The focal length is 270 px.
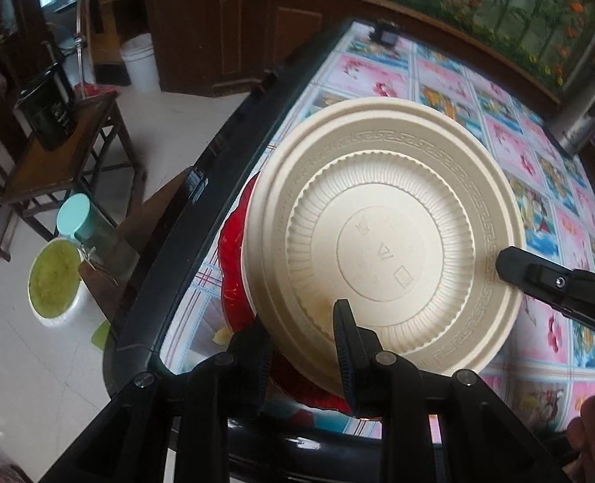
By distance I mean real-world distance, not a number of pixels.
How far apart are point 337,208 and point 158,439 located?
12.6cm

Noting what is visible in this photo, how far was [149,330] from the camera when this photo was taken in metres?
0.164

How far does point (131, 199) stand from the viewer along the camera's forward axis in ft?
3.244

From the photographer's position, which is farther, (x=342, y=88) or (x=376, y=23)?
(x=376, y=23)

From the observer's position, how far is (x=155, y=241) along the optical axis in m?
0.200

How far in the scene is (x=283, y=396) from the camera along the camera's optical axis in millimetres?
156

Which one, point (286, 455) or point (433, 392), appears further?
point (286, 455)

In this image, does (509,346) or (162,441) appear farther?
(509,346)

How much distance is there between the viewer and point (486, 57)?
31.93 inches

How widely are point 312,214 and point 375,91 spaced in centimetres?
31.1

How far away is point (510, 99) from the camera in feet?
1.497

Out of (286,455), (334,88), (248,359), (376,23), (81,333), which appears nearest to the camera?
(248,359)

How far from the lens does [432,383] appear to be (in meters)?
0.065

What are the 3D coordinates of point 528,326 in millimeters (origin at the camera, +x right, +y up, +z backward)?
(245, -92, -199)

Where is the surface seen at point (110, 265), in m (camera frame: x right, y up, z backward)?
(-0.289, -0.038, -0.343)

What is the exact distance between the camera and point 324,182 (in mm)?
131

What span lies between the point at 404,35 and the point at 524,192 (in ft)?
1.684

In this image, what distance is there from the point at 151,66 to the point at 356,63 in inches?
61.18

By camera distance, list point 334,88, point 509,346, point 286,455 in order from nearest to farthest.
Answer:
point 286,455 < point 509,346 < point 334,88

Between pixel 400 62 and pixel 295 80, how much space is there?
25.8 cm

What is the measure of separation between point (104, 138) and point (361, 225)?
0.925 meters

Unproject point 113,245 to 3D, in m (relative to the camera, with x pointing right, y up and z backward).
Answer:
(-0.280, -0.007, -0.343)

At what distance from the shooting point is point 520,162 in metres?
0.328
